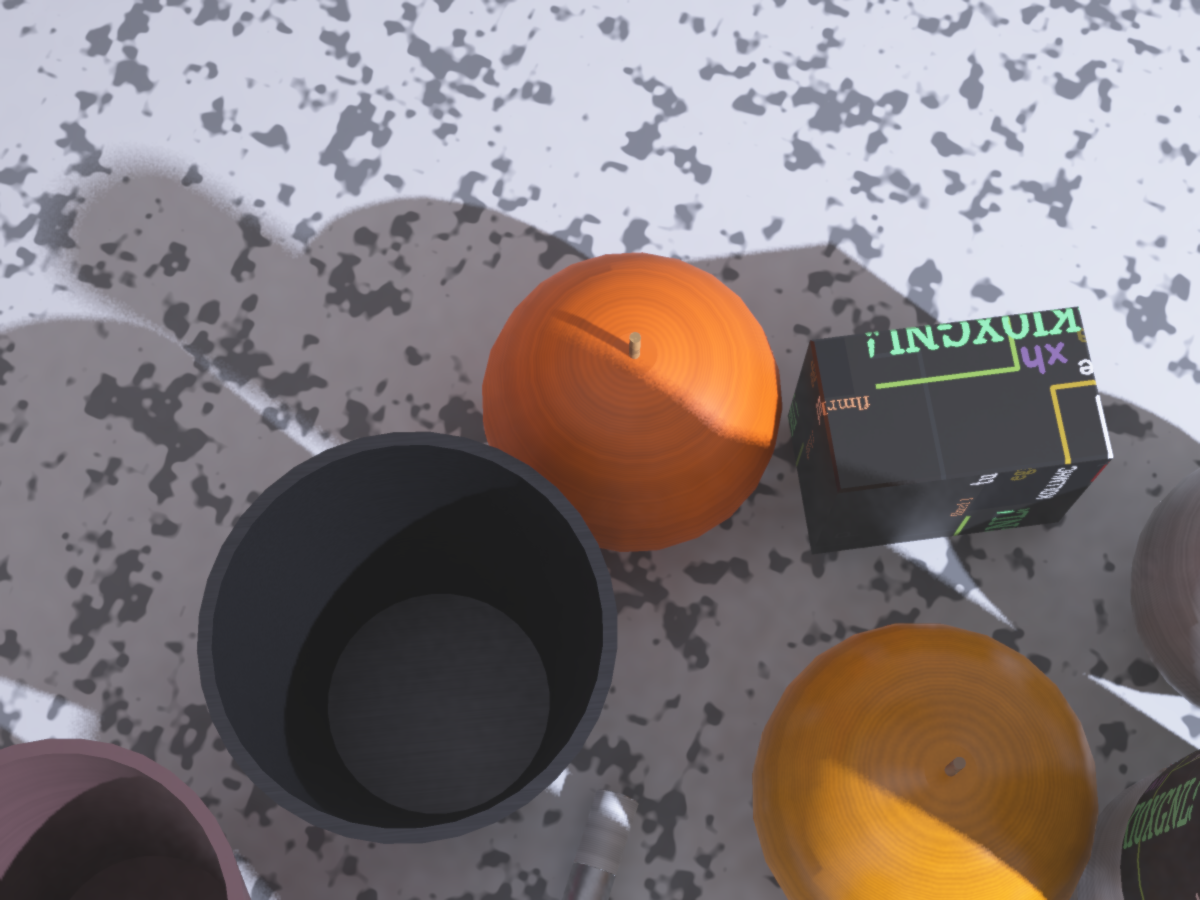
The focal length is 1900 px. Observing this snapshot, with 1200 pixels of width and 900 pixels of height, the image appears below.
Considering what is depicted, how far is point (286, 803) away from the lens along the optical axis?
0.377 meters

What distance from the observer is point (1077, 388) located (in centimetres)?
43.5

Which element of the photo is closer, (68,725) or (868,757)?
(868,757)

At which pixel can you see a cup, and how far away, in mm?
[407,637], 469 mm

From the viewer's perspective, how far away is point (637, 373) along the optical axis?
42.4cm

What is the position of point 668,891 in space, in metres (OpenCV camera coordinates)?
(0.016, 0.106, 0.454)

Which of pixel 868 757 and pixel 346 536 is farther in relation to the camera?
pixel 346 536

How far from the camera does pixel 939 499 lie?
1.459 feet

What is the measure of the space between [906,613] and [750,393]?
3.15 inches

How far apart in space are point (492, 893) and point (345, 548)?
9.2 centimetres

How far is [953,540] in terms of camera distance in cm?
48.1

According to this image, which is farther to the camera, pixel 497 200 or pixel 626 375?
pixel 497 200

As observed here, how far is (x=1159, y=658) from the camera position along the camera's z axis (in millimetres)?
439

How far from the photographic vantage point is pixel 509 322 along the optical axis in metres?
0.448

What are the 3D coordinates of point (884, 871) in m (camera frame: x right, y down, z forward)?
(0.059, 0.087, 0.393)

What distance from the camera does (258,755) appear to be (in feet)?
1.267

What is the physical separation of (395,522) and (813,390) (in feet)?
0.333

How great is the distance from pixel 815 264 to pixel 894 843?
172 millimetres
